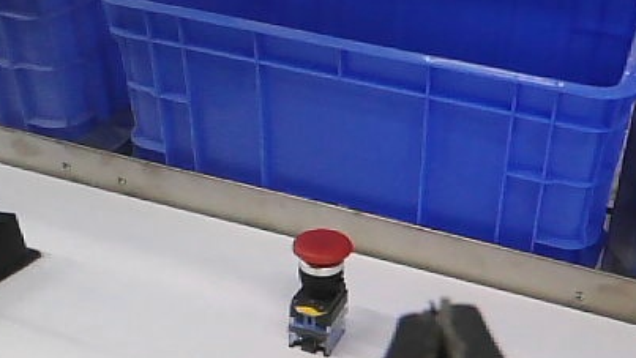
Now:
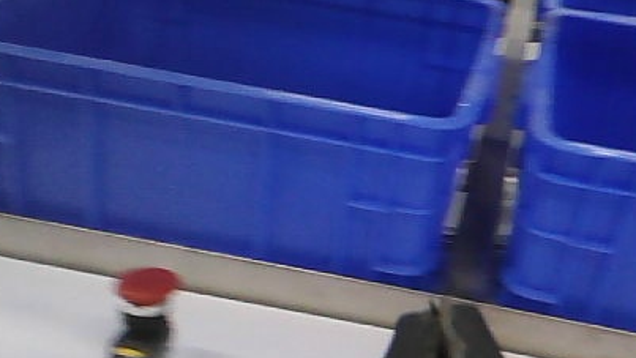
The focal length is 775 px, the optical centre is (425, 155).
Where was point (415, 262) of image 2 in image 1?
[578, 236]
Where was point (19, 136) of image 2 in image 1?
[196, 97]
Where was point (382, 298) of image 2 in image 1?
[543, 272]
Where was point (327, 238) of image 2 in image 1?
[487, 208]
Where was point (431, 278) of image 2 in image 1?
[594, 253]
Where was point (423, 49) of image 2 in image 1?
[580, 13]
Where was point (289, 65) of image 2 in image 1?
[440, 29]
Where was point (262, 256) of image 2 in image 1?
[425, 222]
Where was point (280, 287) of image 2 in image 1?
[438, 254]
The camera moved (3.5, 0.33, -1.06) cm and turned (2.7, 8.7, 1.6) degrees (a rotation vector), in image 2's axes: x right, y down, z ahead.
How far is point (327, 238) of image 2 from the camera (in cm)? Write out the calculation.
Same point in image 1: (487, 208)
Lens distortion: small
With the camera's turn undone = (487, 208) rotated by (-2.7, -8.7, -1.6) degrees = (371, 245)
Disparity in x = 371 - 327 = 44 px
Pixels from centre = 371 - 425 = -54 px
Depth = (focal length × move right - pixels from centre × move ahead) / disparity = (775 × 3.5 - (-54) × (-1.06)) / 44 = (2712.5 - 57.24) / 44 = 2655.26 / 44 = 60.3 cm
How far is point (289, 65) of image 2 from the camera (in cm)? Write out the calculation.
Same point in image 1: (440, 29)
Lens distortion: small
With the camera's turn undone = (440, 29) rotated by (-2.7, -8.7, -1.6) degrees = (319, 67)
Disparity in x = 319 - 289 = 30 px
Pixels from centre = 319 - 425 = -106 px
Depth = (focal length × move right - pixels from centre × move ahead) / disparity = (775 × 3.5 - (-106) × (-1.06)) / 30 = (2712.5 - 112.36) / 30 = 2600.14 / 30 = 86.7 cm
